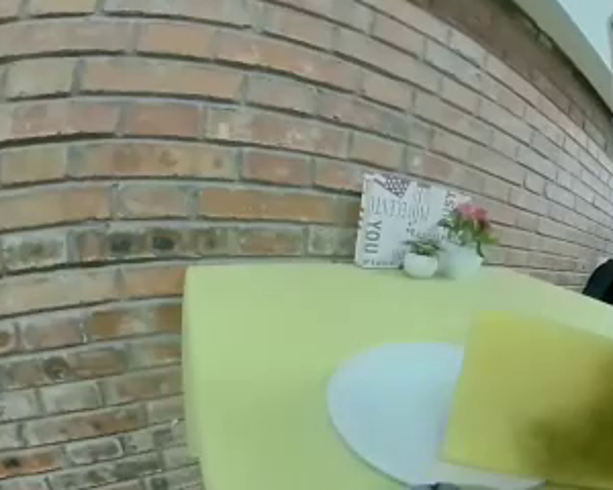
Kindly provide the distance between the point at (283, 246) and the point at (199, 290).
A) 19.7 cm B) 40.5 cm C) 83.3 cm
A) 19.7 cm
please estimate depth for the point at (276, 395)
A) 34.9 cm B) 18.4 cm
B) 18.4 cm
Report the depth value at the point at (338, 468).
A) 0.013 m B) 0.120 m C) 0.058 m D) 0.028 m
B) 0.120 m
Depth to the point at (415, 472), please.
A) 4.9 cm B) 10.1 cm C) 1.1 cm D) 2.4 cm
B) 10.1 cm
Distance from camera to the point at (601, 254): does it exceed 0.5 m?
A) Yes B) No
A) Yes
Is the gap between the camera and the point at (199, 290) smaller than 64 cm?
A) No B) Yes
B) Yes
